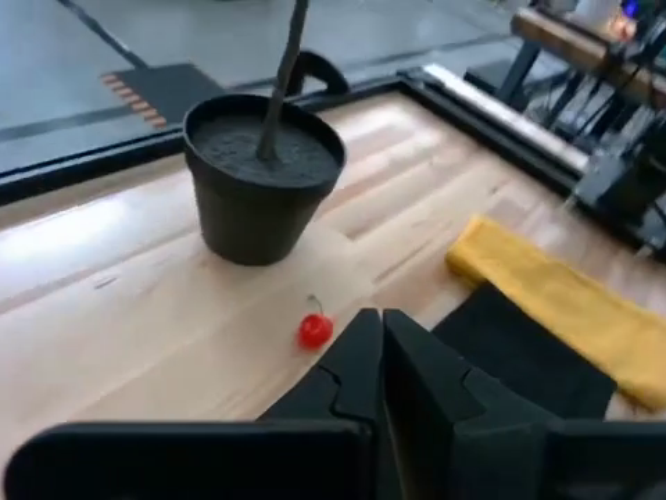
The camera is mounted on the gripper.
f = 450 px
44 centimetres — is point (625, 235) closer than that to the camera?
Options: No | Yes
No
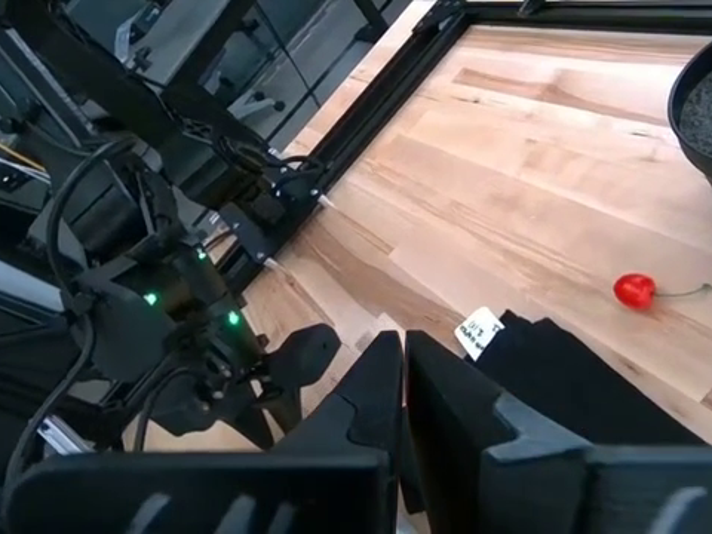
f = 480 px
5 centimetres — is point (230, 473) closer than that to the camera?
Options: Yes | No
Yes
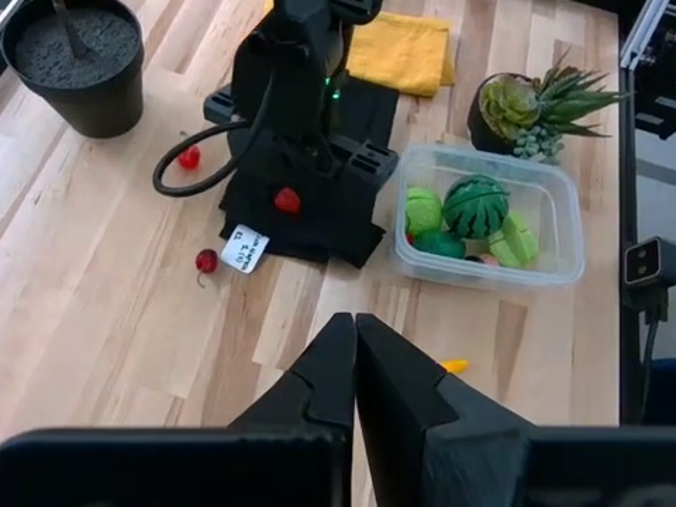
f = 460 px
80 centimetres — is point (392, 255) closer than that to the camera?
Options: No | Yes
Yes
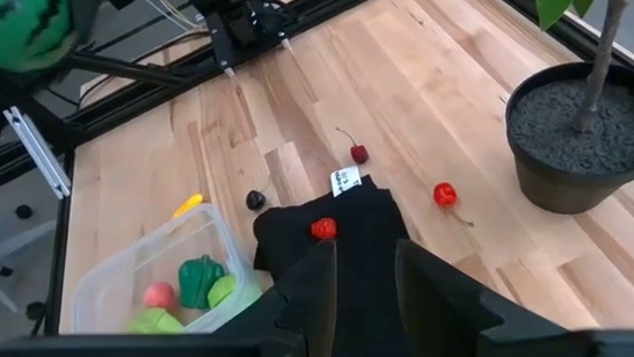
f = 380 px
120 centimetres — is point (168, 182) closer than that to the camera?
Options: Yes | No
Yes
